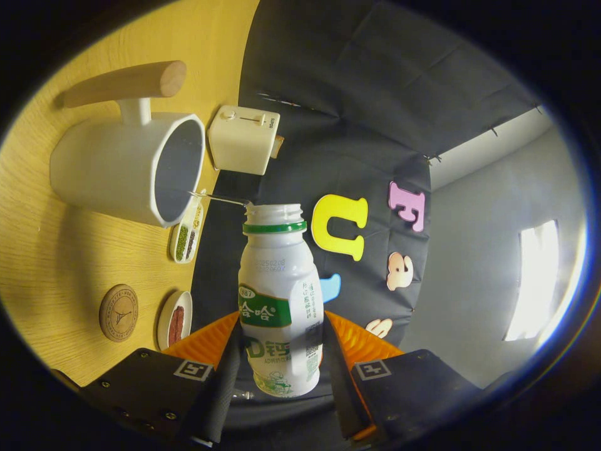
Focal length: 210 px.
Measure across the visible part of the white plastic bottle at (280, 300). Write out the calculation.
True size ≈ 4.9 cm
Opposite edges: (238, 300), (322, 300)
Size in the image = 322 − 238 = 84 px
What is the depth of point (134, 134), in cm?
7.2
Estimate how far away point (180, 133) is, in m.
0.12
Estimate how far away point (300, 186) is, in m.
0.91
